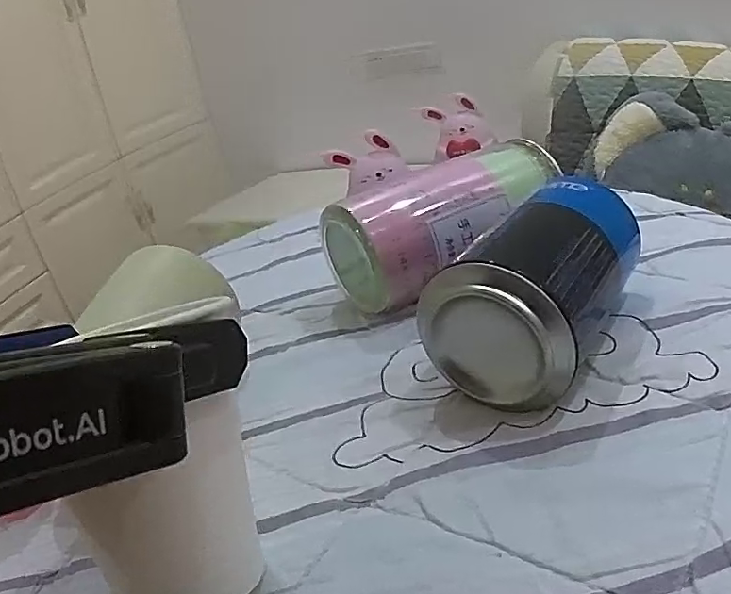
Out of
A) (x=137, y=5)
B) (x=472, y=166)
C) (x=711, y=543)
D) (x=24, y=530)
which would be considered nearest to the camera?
(x=711, y=543)

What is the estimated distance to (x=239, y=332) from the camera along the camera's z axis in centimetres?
14.8

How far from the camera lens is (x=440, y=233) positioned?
296 millimetres

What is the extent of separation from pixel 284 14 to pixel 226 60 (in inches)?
13.73

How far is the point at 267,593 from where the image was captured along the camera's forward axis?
16.5 centimetres

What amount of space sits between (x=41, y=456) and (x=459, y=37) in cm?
139.7

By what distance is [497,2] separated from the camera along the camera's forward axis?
117.5cm

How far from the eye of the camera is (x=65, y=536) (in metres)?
0.218

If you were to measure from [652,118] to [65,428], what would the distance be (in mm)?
933

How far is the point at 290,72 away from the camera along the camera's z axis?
170.8cm

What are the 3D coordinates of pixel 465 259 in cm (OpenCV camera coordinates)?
(3.5, -1.4, 20.5)

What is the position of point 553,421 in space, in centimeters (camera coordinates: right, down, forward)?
(6.9, 4.5, 20.2)

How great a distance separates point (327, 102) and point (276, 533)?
162.7 centimetres

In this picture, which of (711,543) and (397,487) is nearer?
(711,543)

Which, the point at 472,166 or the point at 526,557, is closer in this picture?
the point at 526,557

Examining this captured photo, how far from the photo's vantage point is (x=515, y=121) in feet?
4.274

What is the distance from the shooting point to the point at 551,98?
3.354 feet

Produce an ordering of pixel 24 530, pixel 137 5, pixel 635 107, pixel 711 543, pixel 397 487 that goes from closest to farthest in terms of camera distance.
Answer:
pixel 711 543, pixel 397 487, pixel 24 530, pixel 635 107, pixel 137 5

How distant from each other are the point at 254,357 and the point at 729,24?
3.506ft

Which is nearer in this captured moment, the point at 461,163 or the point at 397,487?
the point at 397,487

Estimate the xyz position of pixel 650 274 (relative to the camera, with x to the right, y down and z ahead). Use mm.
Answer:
(147, -18, 282)

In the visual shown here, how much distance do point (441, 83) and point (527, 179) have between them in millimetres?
1170

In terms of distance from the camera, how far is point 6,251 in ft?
5.308
